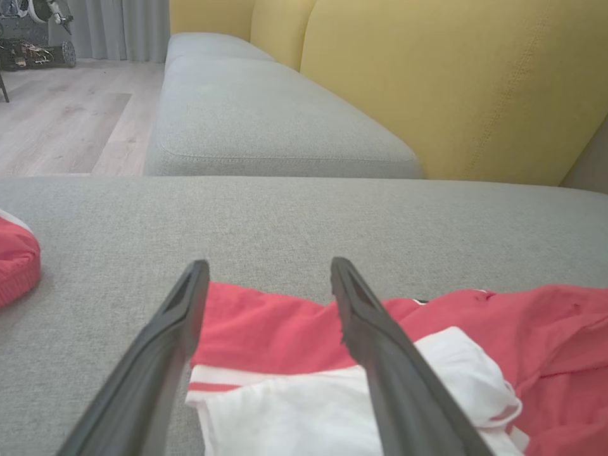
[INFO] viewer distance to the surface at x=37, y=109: 148.6 cm
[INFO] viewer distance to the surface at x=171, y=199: 31.2 cm
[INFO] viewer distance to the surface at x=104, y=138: 131.2 cm
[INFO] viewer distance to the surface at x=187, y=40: 182.1 cm
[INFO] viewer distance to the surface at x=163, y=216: 27.9 cm
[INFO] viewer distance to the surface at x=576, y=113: 63.0 cm
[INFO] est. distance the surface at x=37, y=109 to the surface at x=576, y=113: 215.3 cm
